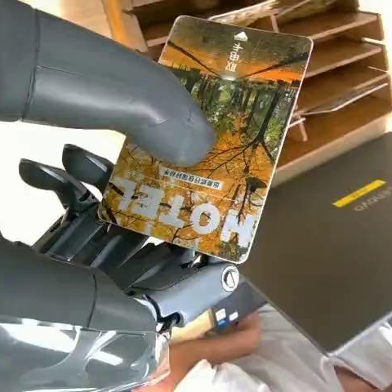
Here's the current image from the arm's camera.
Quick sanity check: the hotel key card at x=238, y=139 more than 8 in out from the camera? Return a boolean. false
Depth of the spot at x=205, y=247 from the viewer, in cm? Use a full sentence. The z-distance from the camera to the spot at x=205, y=247 is 12.2 cm.
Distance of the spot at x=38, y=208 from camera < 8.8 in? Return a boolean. false
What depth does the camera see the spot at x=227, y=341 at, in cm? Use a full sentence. Seen from the camera, the spot at x=227, y=341 lies at a depth of 56.5 cm.
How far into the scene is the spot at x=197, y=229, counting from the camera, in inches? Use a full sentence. The spot at x=197, y=229 appears at a camera distance of 4.8 in.
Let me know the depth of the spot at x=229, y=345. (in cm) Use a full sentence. The distance between the lens and the spot at x=229, y=345 is 56.2 cm.
